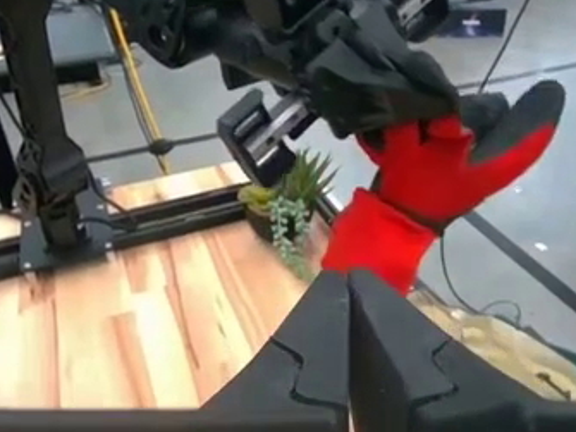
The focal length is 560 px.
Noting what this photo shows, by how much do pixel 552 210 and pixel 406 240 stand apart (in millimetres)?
2258

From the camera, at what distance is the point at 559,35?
13.972 feet

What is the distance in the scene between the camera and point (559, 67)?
3.683 metres

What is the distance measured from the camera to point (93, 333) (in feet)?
2.197

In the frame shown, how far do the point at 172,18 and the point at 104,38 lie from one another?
2.992ft

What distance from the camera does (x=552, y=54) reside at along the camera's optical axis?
3.909 metres

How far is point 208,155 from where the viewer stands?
9.629ft

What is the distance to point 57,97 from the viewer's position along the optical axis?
662 millimetres

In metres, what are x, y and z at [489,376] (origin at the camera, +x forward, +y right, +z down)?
(0.066, 0.024, 0.019)

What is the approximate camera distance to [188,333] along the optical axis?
0.662m

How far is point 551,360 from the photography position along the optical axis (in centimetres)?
44.7

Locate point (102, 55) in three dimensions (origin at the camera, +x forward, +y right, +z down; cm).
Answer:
(114.3, -38.5, -33.3)

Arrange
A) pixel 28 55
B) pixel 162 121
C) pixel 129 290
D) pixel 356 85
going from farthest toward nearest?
pixel 162 121
pixel 129 290
pixel 28 55
pixel 356 85

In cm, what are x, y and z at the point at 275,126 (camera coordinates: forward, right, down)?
(33.3, -0.7, -5.4)

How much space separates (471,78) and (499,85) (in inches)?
8.03

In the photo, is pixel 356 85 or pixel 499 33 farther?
pixel 499 33

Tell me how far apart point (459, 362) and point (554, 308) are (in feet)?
6.628

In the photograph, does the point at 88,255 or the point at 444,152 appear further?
the point at 88,255

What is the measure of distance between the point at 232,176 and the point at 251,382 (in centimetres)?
90.1

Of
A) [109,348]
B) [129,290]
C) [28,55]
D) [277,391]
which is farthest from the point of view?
[129,290]

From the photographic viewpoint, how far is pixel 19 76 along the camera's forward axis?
0.618 meters

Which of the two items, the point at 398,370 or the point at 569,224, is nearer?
the point at 398,370

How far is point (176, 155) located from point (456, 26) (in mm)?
2648
